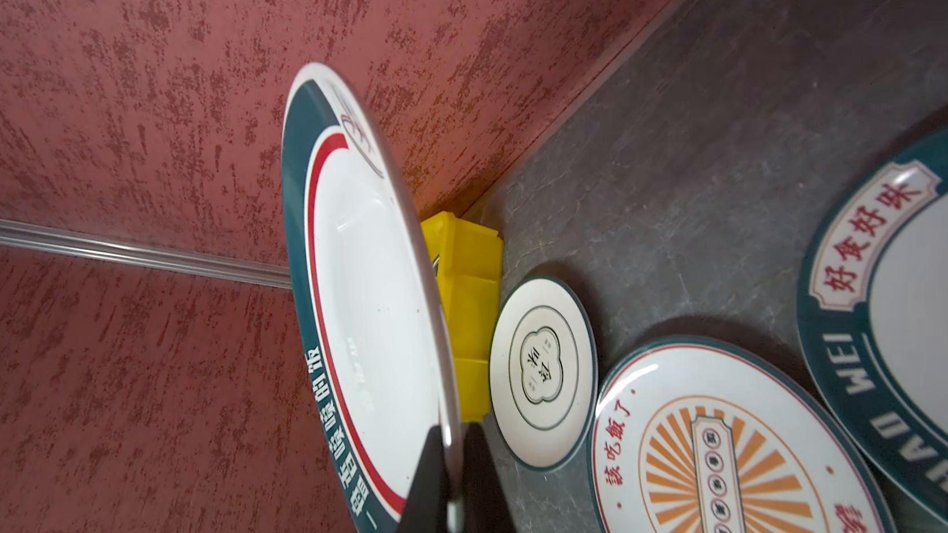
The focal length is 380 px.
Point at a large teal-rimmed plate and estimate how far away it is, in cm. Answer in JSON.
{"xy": [733, 482], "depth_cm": 23.9}
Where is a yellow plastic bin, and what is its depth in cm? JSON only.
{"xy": [464, 246], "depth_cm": 49.6}
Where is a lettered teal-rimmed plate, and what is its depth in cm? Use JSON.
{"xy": [899, 279], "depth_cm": 19.6}
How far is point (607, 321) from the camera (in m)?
0.355
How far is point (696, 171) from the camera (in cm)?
30.6
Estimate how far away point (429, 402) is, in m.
0.125
